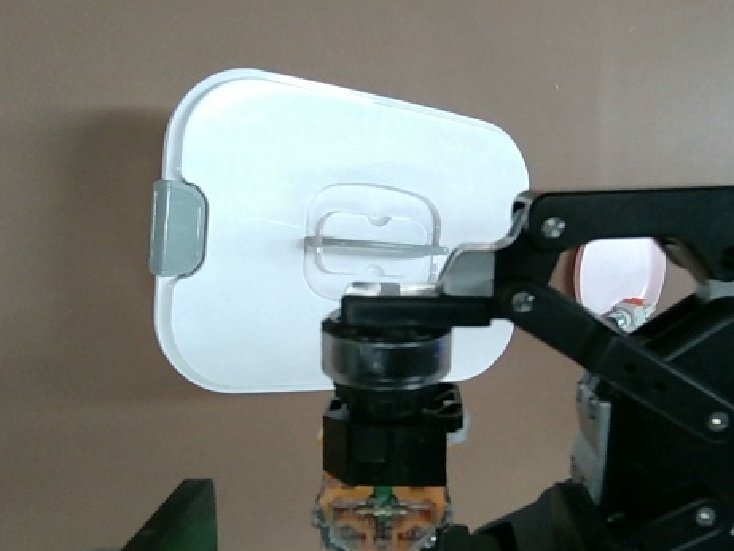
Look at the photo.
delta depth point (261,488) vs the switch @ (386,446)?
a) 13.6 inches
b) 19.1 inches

b

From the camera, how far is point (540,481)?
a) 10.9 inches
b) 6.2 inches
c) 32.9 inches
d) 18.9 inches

c

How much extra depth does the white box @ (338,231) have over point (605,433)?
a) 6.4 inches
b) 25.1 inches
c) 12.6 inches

c

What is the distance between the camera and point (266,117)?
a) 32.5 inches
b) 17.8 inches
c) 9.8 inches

b

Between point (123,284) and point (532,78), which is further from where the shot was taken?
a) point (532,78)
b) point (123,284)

a

